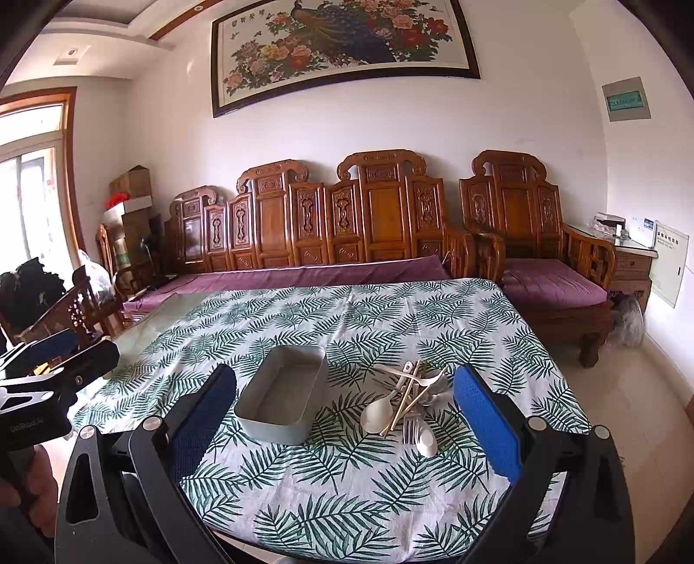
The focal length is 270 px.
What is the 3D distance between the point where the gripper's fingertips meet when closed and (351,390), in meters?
0.380

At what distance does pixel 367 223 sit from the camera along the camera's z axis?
4.975ft

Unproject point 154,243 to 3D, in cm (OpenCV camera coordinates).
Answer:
(-147.6, -37.8, 164.9)

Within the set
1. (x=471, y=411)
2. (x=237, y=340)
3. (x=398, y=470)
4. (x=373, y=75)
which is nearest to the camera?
(x=471, y=411)

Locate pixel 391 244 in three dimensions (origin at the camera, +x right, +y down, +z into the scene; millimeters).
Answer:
(265, -276, 1513)

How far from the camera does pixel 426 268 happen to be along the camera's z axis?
4.289 ft

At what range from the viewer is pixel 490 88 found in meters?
1.113

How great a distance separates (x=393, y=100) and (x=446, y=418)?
163.7 cm

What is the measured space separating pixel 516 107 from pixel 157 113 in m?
2.788

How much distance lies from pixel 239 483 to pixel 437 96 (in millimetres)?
1868

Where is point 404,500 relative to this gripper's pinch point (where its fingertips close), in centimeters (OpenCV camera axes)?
(7.5, 23.5, 13.5)

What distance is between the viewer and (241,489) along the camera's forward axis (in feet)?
0.950

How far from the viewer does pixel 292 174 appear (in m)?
1.538

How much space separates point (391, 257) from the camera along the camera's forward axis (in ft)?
5.016

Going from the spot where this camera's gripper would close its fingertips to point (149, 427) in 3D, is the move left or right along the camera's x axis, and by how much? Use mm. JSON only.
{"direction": "left", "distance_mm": 63}

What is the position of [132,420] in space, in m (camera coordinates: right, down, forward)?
(-0.467, 0.278, 0.392)

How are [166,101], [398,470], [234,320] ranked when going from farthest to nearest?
[166,101] > [234,320] > [398,470]

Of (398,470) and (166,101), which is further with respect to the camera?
(166,101)

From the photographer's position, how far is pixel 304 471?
0.323m

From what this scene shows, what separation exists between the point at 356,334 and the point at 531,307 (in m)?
0.760

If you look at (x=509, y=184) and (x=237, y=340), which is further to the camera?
(x=509, y=184)

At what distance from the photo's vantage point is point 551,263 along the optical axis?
119.4 centimetres

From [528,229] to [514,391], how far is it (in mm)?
1327

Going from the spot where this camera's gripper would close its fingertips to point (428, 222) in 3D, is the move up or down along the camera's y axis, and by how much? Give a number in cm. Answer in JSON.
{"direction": "up", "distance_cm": 43.7}

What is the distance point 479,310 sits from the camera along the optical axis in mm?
682

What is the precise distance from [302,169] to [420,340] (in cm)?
133.7

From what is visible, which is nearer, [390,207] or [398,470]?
[398,470]
